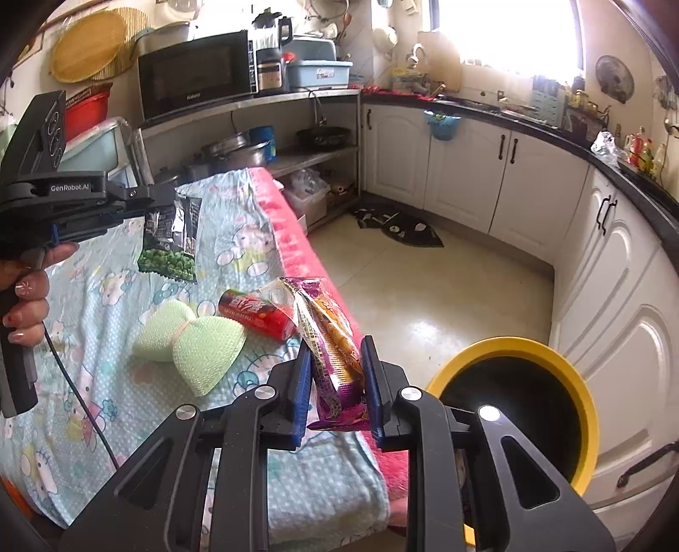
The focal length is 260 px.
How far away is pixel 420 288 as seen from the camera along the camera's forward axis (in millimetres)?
1103

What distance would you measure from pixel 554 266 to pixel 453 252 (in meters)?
0.588

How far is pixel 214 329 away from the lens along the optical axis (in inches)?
8.97

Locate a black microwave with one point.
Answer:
(197, 72)

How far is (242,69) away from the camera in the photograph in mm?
625

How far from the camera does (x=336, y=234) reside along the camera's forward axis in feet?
4.708

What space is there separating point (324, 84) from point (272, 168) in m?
0.553

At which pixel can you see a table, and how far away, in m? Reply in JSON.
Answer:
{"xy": [127, 297], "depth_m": 0.302}

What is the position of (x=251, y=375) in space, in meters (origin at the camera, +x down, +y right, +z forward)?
(0.090, -0.080, 0.225)

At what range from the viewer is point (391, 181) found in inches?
57.94

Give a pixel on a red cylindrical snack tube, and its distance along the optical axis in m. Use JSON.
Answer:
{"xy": [255, 314], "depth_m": 0.250}

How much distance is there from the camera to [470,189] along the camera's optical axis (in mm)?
1163

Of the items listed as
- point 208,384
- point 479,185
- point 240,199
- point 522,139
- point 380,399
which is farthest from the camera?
point 479,185

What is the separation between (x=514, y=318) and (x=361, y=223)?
38.66 inches

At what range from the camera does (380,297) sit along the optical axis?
1072 millimetres

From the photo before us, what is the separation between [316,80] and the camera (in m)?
1.036

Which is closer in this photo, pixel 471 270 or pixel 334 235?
pixel 471 270

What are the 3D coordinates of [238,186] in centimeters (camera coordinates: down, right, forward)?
(-22.3, -23.6, 56.5)

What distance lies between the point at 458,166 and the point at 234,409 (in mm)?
1390

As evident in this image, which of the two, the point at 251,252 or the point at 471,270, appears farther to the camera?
the point at 471,270

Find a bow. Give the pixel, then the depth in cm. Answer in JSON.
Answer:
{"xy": [191, 344], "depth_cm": 21.2}
